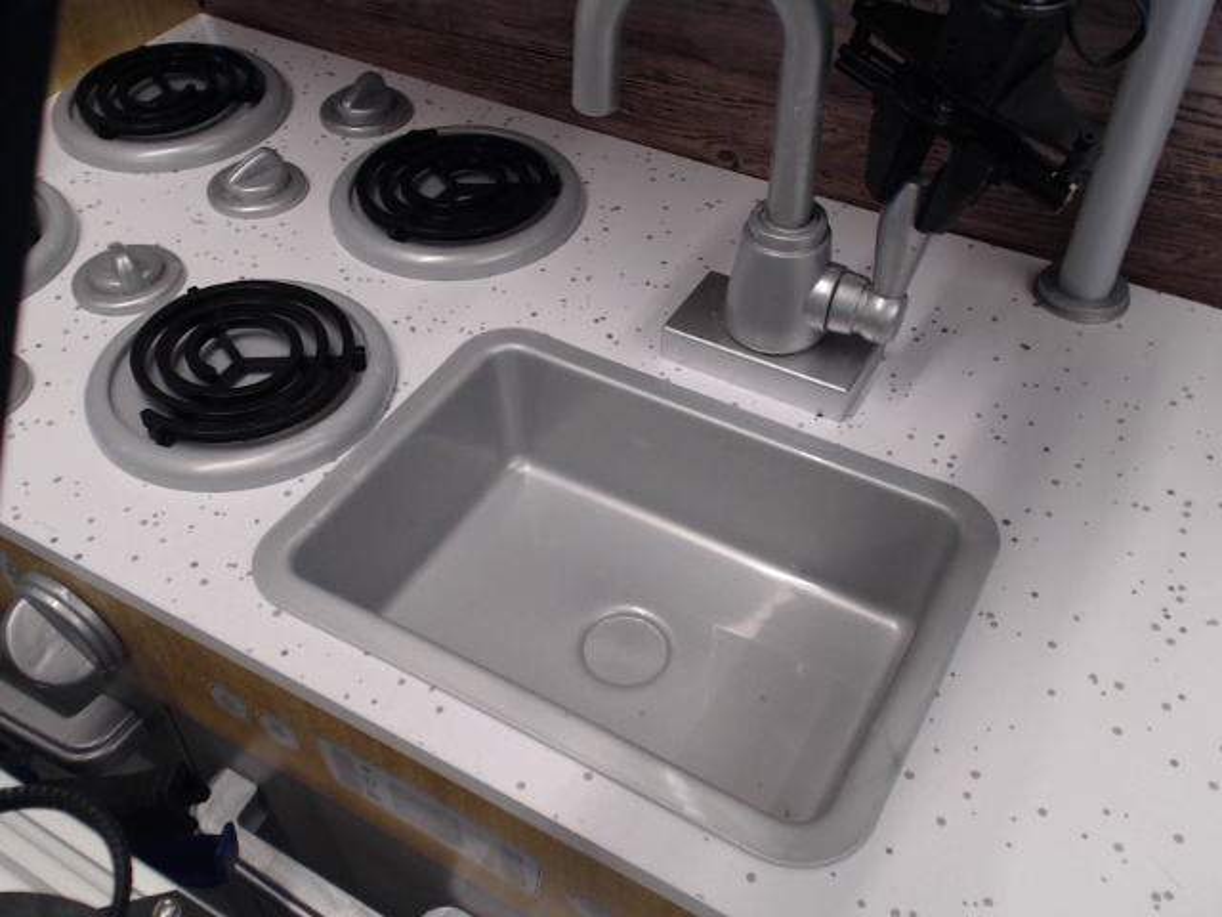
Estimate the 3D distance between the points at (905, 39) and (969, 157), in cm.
4.8
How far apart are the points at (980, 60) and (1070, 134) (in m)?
0.04
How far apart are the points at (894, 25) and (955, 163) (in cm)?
5.4
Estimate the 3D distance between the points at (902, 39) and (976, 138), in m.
0.04
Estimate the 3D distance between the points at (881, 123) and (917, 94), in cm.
1.6
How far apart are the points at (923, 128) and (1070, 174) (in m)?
0.07
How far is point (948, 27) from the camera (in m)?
0.39
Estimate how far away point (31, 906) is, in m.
0.26
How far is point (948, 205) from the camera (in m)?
0.44
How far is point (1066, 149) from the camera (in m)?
0.39
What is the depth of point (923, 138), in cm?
45.2
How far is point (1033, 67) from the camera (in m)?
0.41
